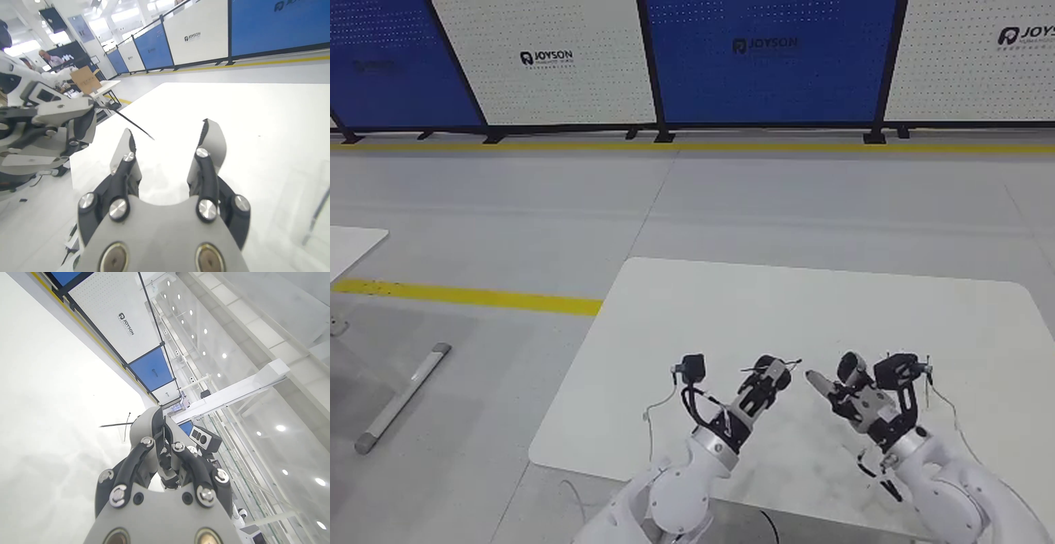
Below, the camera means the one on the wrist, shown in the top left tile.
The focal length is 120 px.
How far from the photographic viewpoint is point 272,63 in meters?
1.639

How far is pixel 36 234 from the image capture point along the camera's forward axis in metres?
0.997

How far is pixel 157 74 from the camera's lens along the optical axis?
10.574 feet

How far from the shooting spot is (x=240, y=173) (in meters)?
0.197

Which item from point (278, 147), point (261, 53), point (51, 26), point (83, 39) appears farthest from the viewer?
point (83, 39)

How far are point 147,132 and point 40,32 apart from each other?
5384 millimetres

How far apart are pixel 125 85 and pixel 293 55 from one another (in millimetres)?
3544

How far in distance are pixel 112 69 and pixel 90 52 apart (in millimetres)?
846

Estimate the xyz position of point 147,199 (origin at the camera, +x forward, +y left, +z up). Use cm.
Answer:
(21.4, 3.5, -13.0)

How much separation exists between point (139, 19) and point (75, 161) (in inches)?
219.17

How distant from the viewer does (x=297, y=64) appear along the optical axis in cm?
142.1

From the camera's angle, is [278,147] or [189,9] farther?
[189,9]

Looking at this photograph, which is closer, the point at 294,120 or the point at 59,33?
the point at 294,120

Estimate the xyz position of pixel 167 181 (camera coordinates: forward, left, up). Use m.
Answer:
(0.230, -0.001, -0.101)

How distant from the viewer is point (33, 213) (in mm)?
1176

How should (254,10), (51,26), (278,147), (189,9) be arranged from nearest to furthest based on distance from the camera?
(278,147) < (254,10) < (189,9) < (51,26)

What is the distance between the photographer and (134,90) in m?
2.896

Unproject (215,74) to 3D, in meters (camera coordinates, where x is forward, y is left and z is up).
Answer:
(2.014, -0.844, 0.960)

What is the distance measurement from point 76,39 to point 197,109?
17.206ft

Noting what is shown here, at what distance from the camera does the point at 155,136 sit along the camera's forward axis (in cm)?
34.5

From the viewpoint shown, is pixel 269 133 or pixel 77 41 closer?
pixel 269 133

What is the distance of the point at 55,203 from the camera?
3.850ft

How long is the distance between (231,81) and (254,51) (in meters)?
0.651
